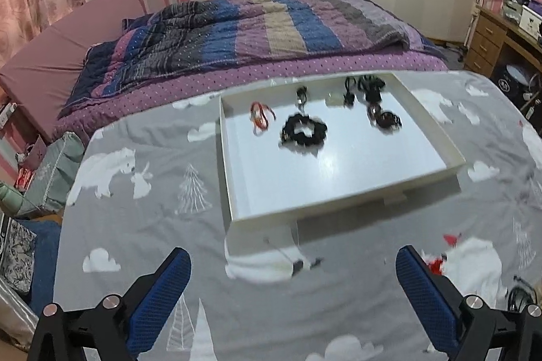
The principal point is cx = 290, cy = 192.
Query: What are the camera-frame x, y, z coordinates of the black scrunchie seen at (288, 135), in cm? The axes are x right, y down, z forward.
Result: (-0.5, -6.3, 36.1)
